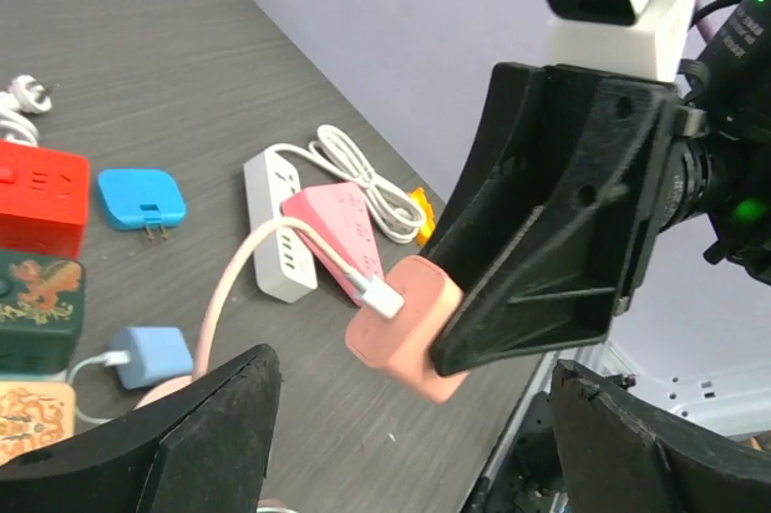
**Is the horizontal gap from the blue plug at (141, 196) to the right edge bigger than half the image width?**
yes

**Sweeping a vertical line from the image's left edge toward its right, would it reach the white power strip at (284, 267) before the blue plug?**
no

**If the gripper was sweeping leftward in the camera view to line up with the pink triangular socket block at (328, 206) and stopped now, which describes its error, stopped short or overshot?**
stopped short

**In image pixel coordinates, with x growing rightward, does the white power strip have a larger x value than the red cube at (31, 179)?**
yes

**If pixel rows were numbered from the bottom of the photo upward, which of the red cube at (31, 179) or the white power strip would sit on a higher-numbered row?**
the red cube

